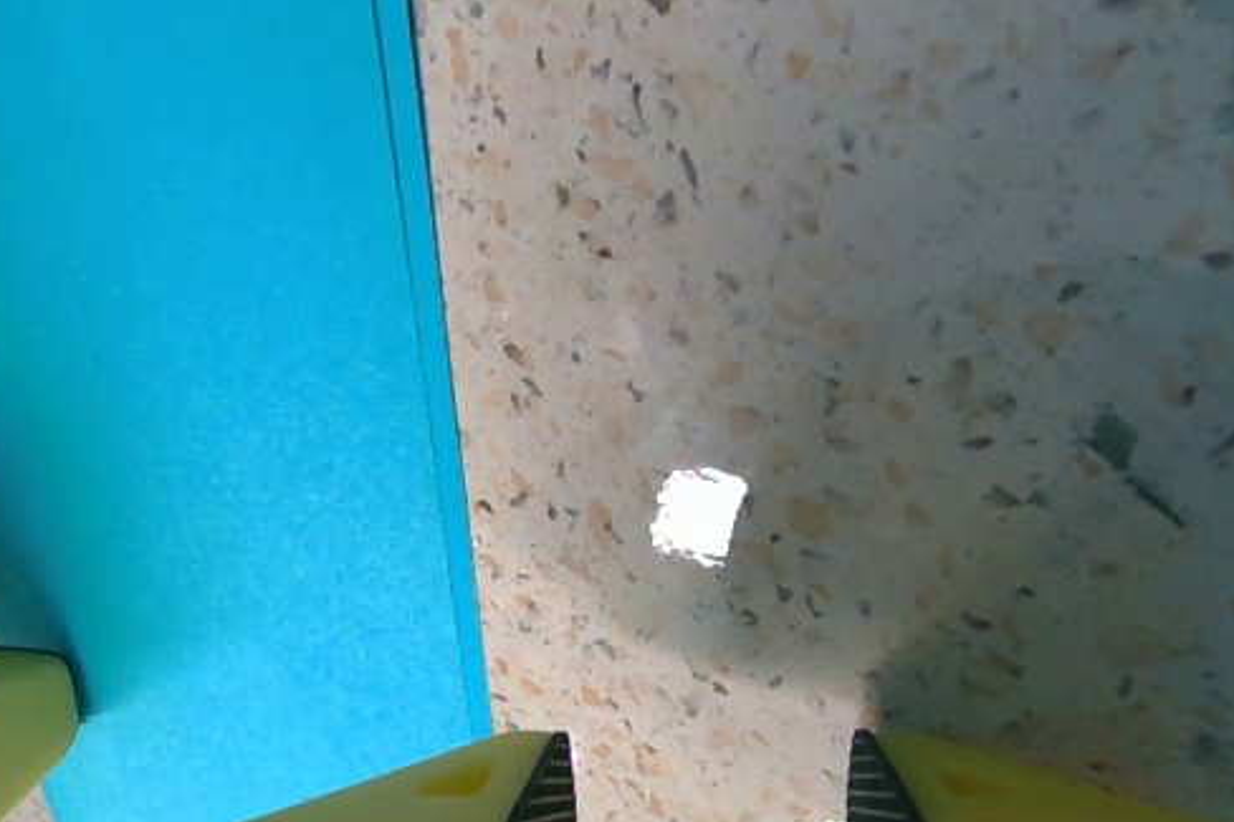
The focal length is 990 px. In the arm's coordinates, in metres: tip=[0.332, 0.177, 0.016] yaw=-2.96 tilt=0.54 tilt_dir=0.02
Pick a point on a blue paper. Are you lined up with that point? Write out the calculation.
Blue paper: pixel (168, 319)
Going straight down, the gripper lands at: (757, 723)
Offset right in the image: about -0.076 m
Offset up in the image: about 0.034 m
Image right, in the arm's axes = (cos(yaw), sin(yaw)) = (cos(-2.96), sin(-2.96)) = (-0.984, -0.181)
Image up, in the arm's axes = (-sin(yaw), cos(yaw)) = (0.181, -0.984)
Move = offset right * image right + offset up * image up = -0.076 * (-0.984, -0.181) + 0.034 * (0.181, -0.984) = (0.081, -0.020) m
New position = tip + move = (0.332, 0.177) + (0.081, -0.020) = (0.413, 0.157) m
Length of the move = sqrt(0.081^2 + (-0.020)^2) = 0.083 m
Lined up (within 0.02 m)? 0.083 >= 0.02, so no
